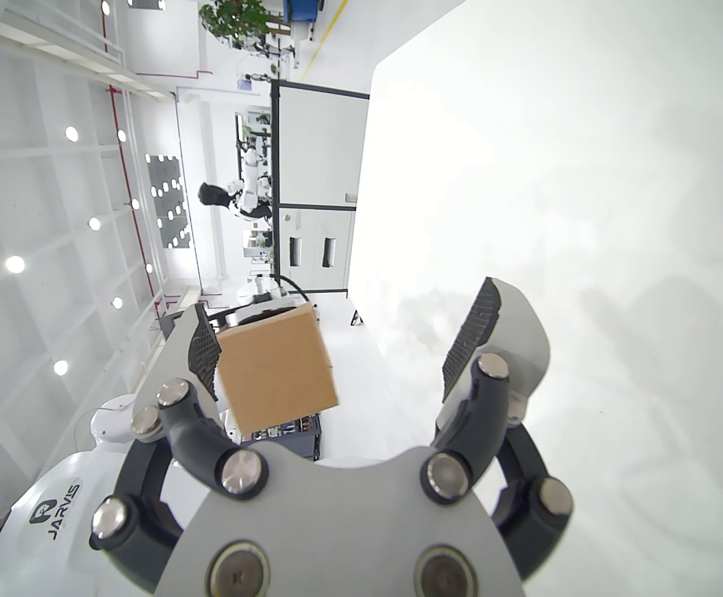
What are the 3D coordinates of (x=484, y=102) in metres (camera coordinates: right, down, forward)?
(0.157, -0.216, 0.292)

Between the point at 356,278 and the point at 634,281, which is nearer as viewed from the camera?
the point at 634,281

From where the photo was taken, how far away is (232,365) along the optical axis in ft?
0.677

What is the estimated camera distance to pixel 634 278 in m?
0.168

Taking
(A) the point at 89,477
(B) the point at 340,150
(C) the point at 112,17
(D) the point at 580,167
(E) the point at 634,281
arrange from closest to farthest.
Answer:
(E) the point at 634,281
(D) the point at 580,167
(A) the point at 89,477
(B) the point at 340,150
(C) the point at 112,17

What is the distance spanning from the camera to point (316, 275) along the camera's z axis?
1081 mm

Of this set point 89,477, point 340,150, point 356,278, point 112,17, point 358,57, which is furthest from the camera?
point 112,17

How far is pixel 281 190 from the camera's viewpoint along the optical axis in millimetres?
890

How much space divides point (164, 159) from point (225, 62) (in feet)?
7.661

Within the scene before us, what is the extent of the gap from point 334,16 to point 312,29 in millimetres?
1331

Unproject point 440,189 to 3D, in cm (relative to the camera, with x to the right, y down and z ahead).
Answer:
(13.4, -14.8, 38.5)

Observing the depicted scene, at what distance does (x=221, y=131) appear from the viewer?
18.786 feet

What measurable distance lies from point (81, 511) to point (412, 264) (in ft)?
2.028

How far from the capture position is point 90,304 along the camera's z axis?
4.514m

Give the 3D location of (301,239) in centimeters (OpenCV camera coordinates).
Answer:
(-16.9, -18.7, 99.0)

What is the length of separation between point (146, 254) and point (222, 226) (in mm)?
1788

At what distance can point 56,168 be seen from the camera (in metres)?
3.833

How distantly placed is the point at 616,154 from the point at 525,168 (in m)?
0.081

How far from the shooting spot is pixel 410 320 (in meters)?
0.480

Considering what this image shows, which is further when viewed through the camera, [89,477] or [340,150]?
[340,150]

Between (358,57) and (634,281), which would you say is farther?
(358,57)

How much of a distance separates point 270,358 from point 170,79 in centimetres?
741.4

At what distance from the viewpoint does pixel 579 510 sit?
0.201 metres
